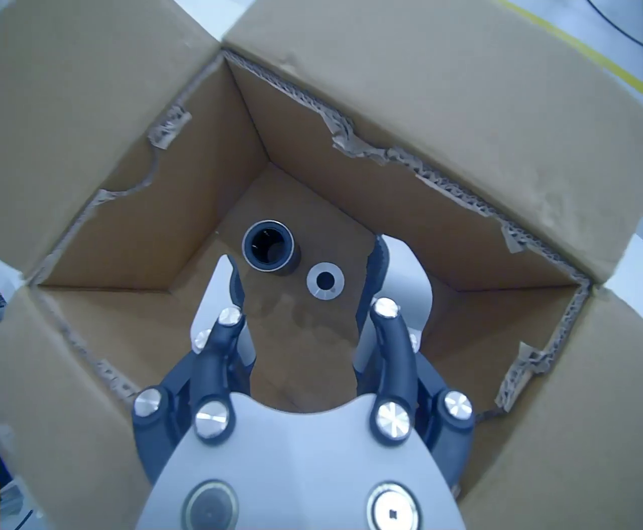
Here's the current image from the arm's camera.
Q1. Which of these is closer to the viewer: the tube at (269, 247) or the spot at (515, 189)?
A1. the spot at (515, 189)

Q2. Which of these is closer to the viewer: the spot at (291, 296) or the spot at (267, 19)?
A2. the spot at (267, 19)

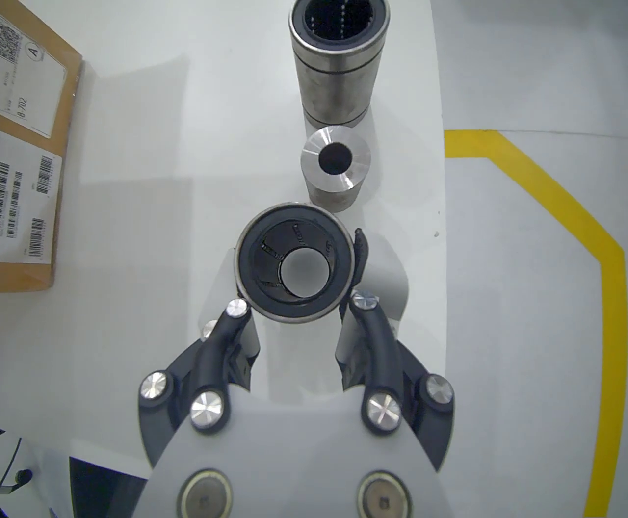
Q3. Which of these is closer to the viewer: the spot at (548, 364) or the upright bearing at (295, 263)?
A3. the upright bearing at (295, 263)

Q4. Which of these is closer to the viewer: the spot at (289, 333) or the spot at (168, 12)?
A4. the spot at (289, 333)

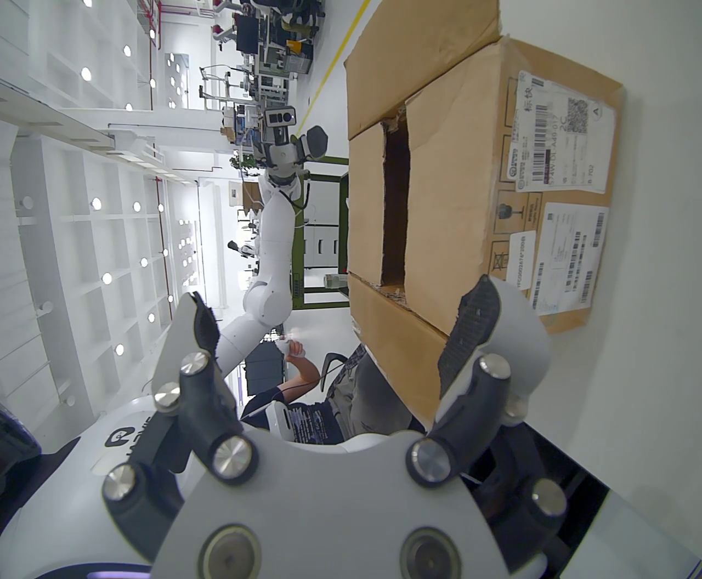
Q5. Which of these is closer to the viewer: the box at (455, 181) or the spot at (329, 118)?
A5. the box at (455, 181)

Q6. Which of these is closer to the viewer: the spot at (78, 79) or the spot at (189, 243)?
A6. the spot at (78, 79)

